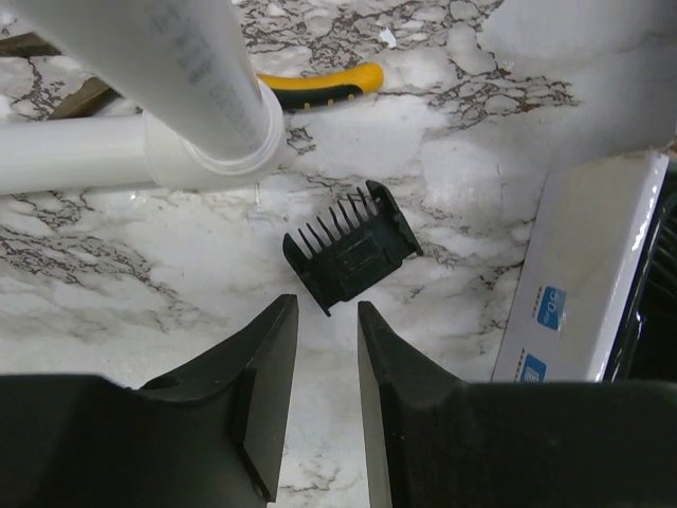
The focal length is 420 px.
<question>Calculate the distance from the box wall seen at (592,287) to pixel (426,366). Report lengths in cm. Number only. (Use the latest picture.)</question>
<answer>9.0</answer>
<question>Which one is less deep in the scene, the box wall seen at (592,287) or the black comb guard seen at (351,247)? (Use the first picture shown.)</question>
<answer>box wall</answer>
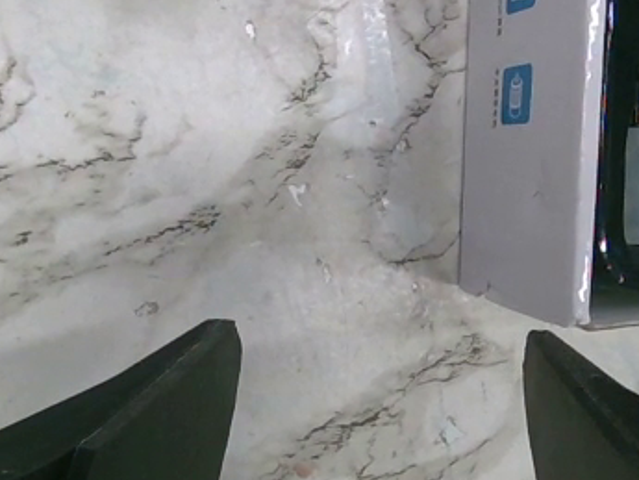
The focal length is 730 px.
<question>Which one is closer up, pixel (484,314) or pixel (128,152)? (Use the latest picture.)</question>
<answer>pixel (128,152)</answer>
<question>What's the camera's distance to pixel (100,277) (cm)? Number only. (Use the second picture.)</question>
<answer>19.8</answer>
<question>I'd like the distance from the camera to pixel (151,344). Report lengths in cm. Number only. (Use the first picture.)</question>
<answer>18.4</answer>
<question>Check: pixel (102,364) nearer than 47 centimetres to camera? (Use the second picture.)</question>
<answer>Yes.</answer>
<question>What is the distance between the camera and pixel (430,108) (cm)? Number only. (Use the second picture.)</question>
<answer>22.0</answer>
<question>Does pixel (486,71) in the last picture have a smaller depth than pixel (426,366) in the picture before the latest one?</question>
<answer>No.</answer>
